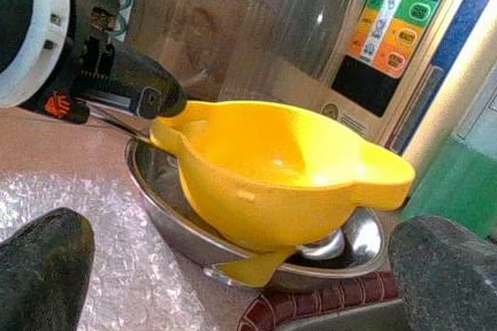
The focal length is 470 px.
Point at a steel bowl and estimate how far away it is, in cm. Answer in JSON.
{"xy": [188, 233], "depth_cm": 22.2}
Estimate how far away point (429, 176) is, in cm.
34.9
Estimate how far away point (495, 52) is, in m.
0.32
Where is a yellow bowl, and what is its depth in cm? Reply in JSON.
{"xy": [274, 172], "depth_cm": 30.5}
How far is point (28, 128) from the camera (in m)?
0.32
